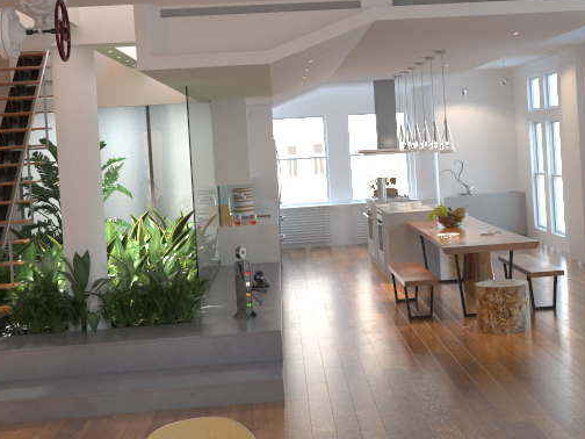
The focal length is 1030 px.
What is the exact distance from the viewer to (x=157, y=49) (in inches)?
278

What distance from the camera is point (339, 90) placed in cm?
1643

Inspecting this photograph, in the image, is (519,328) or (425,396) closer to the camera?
(425,396)

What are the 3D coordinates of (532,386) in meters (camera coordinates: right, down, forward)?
(1.61, 1.12, 6.88)

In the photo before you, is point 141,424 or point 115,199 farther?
point 115,199

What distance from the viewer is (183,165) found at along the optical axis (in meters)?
12.5

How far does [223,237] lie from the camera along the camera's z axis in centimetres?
1188

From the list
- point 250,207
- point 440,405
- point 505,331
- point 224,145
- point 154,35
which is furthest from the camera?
point 250,207

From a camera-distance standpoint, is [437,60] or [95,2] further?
[437,60]

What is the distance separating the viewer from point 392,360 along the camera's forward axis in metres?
7.99

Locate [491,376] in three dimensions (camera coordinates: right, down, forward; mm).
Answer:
(1401, 1106, 7224)

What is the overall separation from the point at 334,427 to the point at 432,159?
1100 centimetres

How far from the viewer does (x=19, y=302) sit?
26.7ft

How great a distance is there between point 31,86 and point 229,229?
8.75 feet

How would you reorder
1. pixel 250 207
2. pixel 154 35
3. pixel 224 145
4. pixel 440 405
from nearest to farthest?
pixel 440 405 < pixel 154 35 < pixel 224 145 < pixel 250 207

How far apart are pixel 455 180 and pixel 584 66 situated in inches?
169

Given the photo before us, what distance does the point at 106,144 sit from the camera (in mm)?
11548

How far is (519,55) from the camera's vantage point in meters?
13.3

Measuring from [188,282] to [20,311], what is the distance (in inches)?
53.4

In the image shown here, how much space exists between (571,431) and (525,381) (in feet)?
4.00

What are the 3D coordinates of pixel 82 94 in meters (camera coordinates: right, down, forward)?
(-1.62, -0.97, 8.09)

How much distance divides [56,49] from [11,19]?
12.6 ft

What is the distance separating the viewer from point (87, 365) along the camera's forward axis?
7585mm
